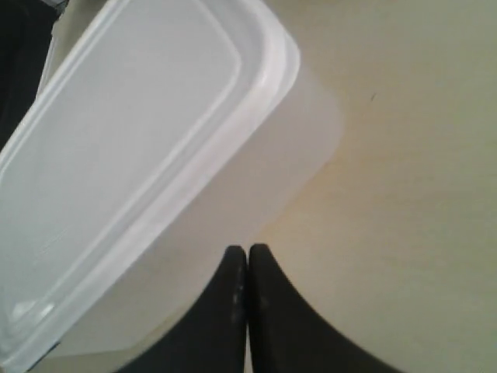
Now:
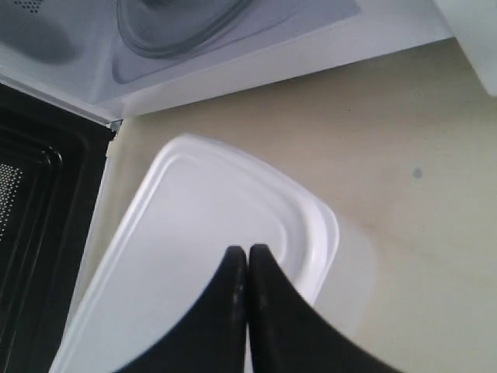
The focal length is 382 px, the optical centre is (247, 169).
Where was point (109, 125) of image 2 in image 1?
[54, 6]
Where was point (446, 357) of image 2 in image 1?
[368, 78]
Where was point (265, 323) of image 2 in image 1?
on the gripper
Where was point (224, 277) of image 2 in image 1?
on the gripper
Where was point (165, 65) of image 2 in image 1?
out of view
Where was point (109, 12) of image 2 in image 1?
out of view
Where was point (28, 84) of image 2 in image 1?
out of view
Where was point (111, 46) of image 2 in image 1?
out of view
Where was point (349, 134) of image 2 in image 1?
out of view
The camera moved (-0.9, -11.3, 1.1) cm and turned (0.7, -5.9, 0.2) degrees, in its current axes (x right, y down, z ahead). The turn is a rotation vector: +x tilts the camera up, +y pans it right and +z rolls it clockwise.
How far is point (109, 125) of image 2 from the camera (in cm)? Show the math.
Match in image 1: (54, 6)
Lens distortion: small
Without the rotation = (54, 6) rotated by (-0.7, 5.9, -0.2) degrees = (101, 19)
Disparity in y = 19 - 125 = -106 px
Pixels from centre = 19 - 169 = -150 px
Depth = (focal length × move down - pixels from centre × move ahead) / disparity = (382 × (-11.3) - (-150) × 1.1) / (-106) = (-4316.6 - (-165)) / (-106) = -4151.6 / (-106) = 39.2 cm
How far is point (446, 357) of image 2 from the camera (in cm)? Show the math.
Match in image 1: (368, 78)
Lens distortion: small
Without the rotation = (368, 78) rotated by (-0.7, 5.9, -0.2) degrees = (412, 79)
Disparity in y = 79 - 357 = -278 px
Pixels from centre = 79 - 169 = -90 px
Depth = (focal length × move down - pixels from centre × move ahead) / disparity = (382 × (-11.3) - (-90) × 1.1) / (-278) = (-4316.6 - (-99)) / (-278) = -4217.6 / (-278) = 15.2 cm
